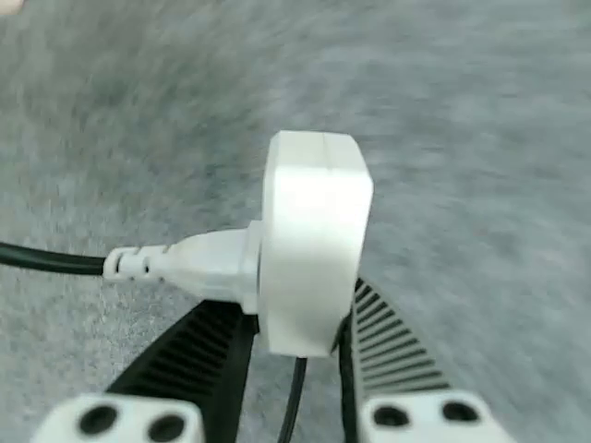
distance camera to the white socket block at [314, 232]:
9.3 cm.
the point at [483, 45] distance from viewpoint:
16.5 cm.
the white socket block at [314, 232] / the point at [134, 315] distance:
17.3 cm.
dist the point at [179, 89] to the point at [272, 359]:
14.2 cm.
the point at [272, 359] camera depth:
21.1 cm.
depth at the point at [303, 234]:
9.3 cm.
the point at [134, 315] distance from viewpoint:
23.1 cm.
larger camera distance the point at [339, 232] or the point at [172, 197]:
The point at [172, 197].
